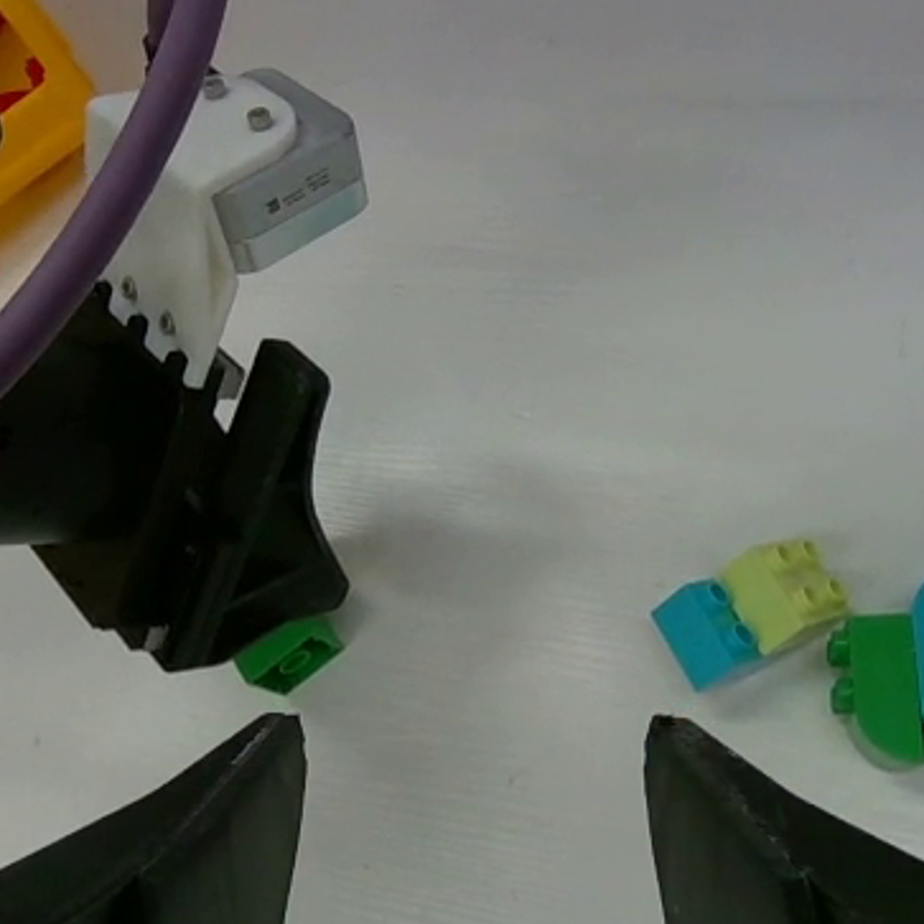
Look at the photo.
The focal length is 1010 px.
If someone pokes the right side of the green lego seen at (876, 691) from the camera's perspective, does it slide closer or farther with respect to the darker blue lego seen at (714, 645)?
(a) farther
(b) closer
b

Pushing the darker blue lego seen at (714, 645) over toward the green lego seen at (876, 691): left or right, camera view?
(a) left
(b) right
b

